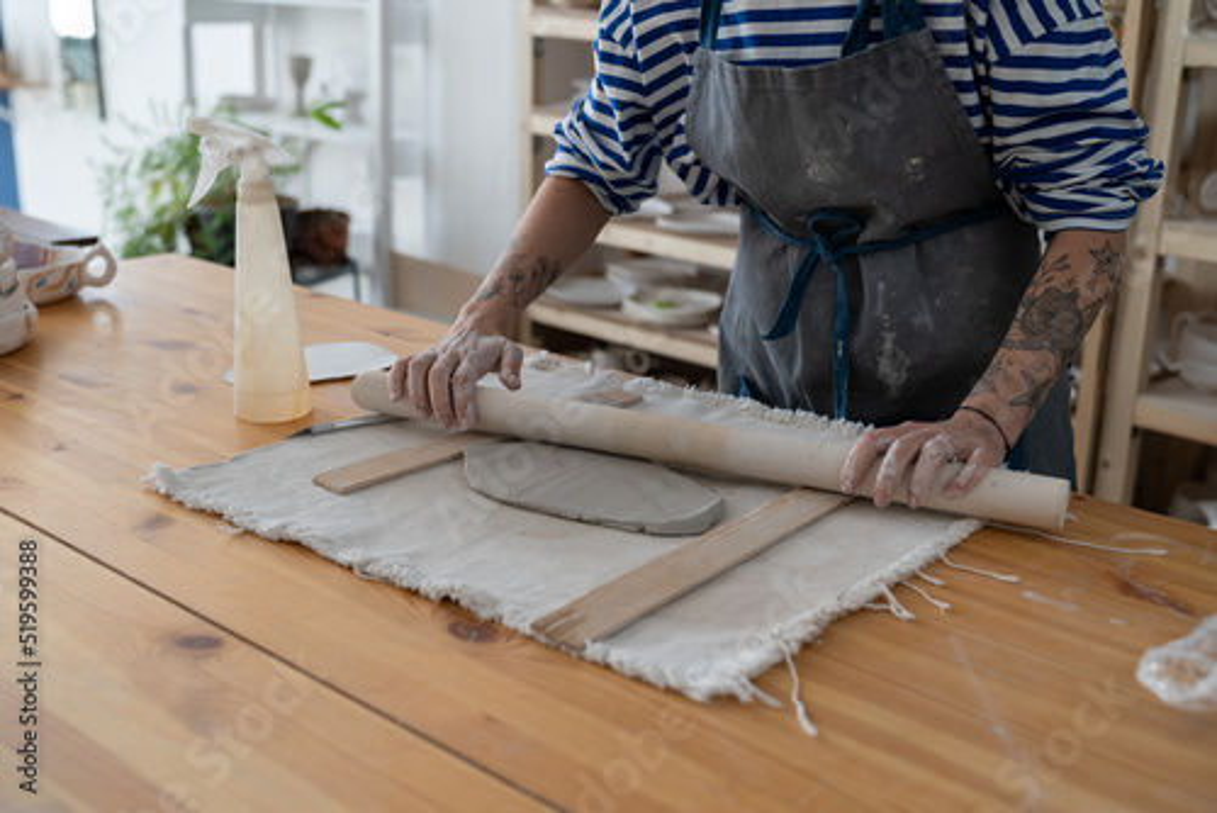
- For this image, determine the depth of the apron tie at pixel (833, 254).
- About 5.9 ft
- What's the overall length of the wooden rolling pin at pixel (731, 449)?
- About 2.0 ft
- I want to know how far the spray bottle at pixel (259, 278) is from the apron tie at pixel (833, 254).
- About 1.7 ft
- How long is the spray bottle at pixel (259, 278)?
- About 0.9 ft
